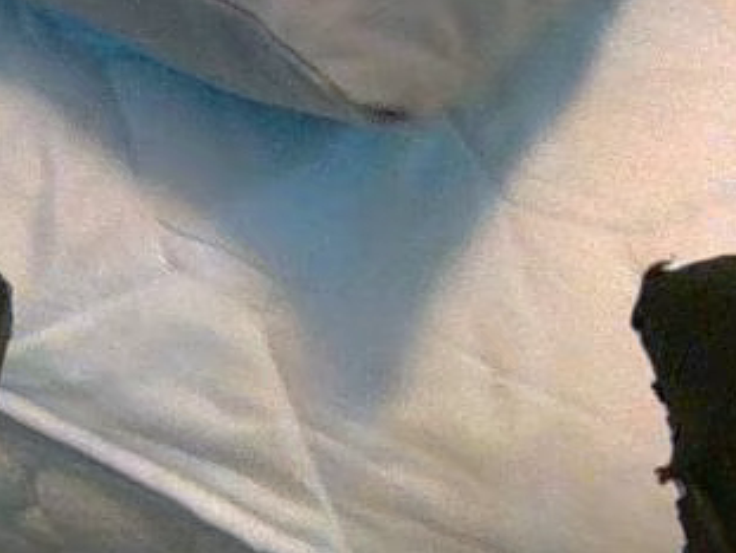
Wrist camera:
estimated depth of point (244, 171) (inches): 12.7
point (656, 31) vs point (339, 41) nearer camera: point (339, 41)
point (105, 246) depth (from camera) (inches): 12.7
